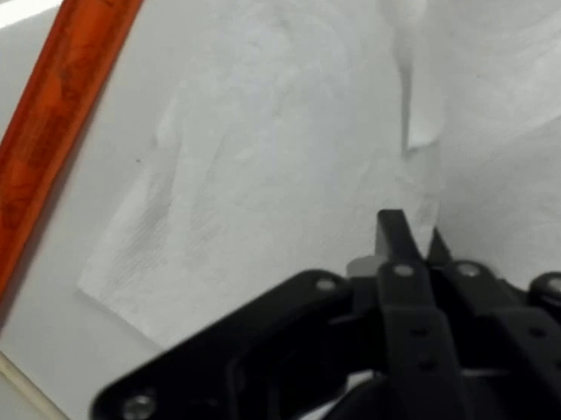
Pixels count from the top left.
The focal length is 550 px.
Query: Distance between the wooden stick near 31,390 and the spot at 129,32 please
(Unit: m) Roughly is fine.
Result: 0.16 metres
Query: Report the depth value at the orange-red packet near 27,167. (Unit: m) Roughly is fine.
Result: 0.23 metres
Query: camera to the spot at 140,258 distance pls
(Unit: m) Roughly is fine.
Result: 0.22 metres
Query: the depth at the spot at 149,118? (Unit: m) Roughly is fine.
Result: 0.22 metres
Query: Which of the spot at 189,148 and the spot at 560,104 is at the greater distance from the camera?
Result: the spot at 189,148
